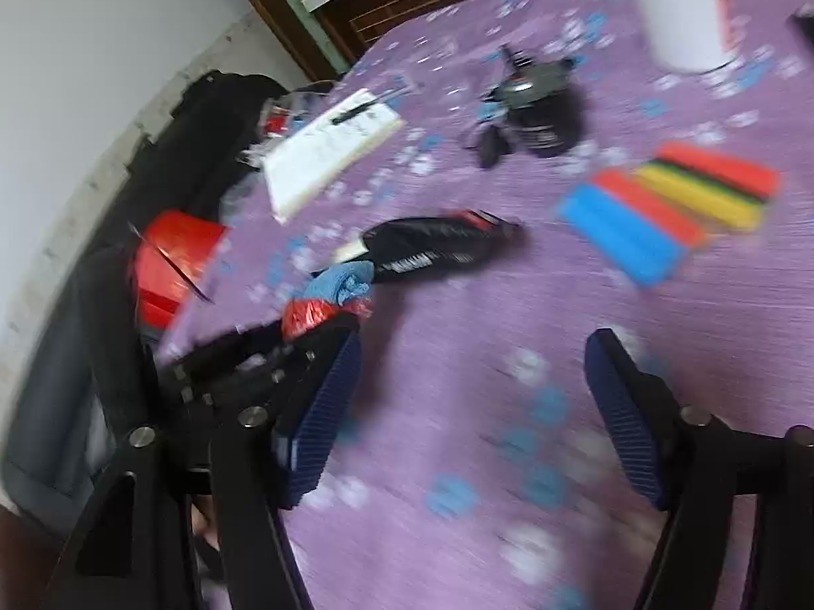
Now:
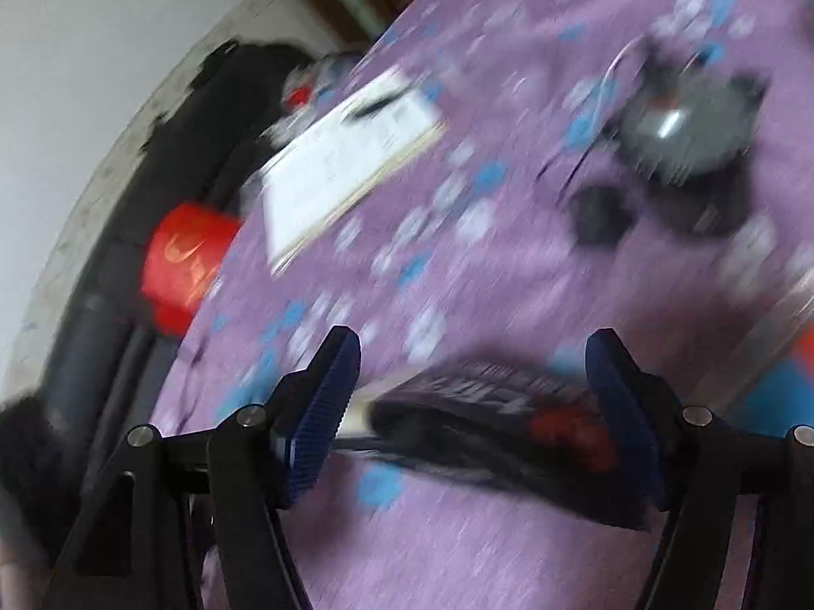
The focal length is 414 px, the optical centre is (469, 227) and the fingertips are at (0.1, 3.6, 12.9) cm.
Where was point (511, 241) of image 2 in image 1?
[443, 171]
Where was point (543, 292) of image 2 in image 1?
[460, 190]
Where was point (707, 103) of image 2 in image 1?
[543, 73]
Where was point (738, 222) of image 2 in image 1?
[573, 141]
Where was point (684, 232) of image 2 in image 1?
[540, 150]
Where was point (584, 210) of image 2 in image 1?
[484, 148]
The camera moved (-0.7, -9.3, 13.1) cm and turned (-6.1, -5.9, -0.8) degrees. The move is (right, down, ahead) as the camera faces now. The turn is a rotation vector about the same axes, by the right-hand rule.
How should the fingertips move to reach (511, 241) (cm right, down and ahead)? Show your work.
Same point in image 1: (443, 171)
Lens distortion: small
Without the rotation = (443, 171) rotated by (6.1, 5.9, 0.8) degrees = (487, 125)
Parallax in y = 125 - 241 = -116 px
Pixels from centre = 125 - 227 = -102 px
Depth = (focal length * move down - pixels from centre * move ahead) / parallax = (414 * (-9.3) - (-102) * 13.1) / (-116) = (-3850.2 - (-1336.2)) / (-116) = -2514 / (-116) = 21.7 cm
Right of the camera = (x - centre x) * depth / focal length = (511 - 469) * 21.7 / 414 = 2.2 cm
Down from the camera = (y - centre y) * depth / focal length = (241 - 227) * 21.7 / 414 = 0.7 cm
From the fingertips = (right, down, depth) - fingertips = (2.2, 0.7, 21.7) - (0.1, 3.6, 12.9) = (2.1, -2.9, 8.8) cm
Between the fingers? no
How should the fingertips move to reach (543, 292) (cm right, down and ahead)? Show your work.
Same point in image 1: (460, 190)
Lens distortion: small
Without the rotation = (460, 190) rotated by (6.1, 5.9, 0.8) degrees = (504, 145)
Parallax in y = 145 - 292 = -147 px
Pixels from centre = 145 - 227 = -82 px
Depth = (focal length * move down - pixels from centre * move ahead) / parallax = (414 * (-9.3) - (-82) * 13.1) / (-147) = (-3850.2 - (-1074.2)) / (-147) = -2776 / (-147) = 18.9 cm
Right of the camera = (x - centre x) * depth / focal length = (543 - 469) * 18.9 / 414 = 3.4 cm
Down from the camera = (y - centre y) * depth / focal length = (292 - 227) * 18.9 / 414 = 3.0 cm
From the fingertips = (right, down, depth) - fingertips = (3.4, 3.0, 18.9) - (0.1, 3.6, 12.9) = (3.3, -0.6, 6.0) cm
Between the fingers? no
